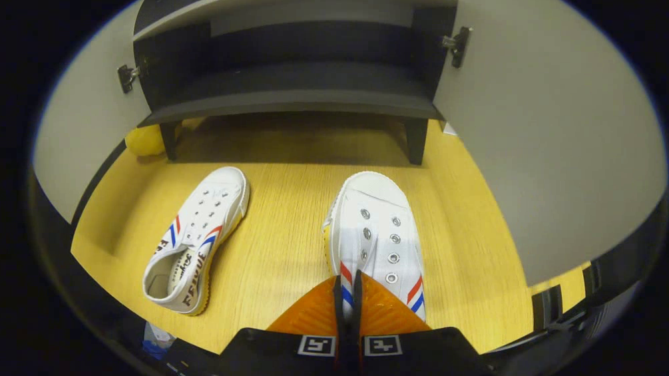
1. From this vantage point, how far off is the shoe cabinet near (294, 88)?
25.4 cm
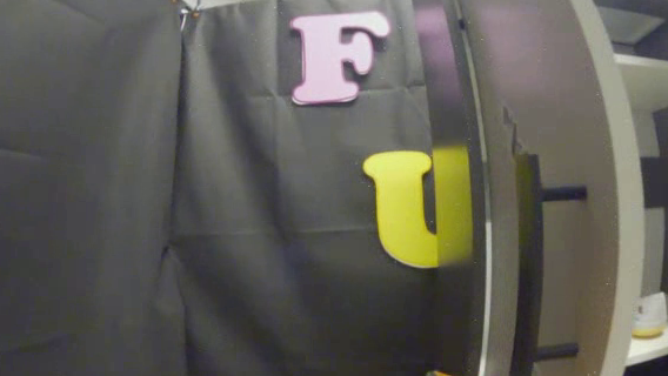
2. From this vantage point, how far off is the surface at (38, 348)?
48.2 cm
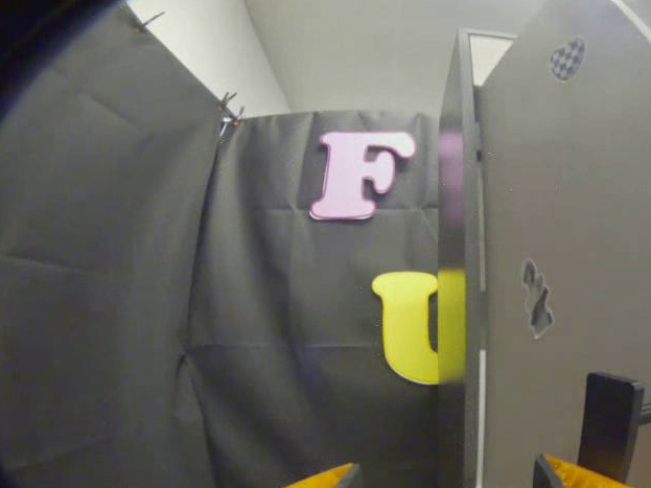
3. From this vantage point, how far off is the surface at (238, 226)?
104.8 cm
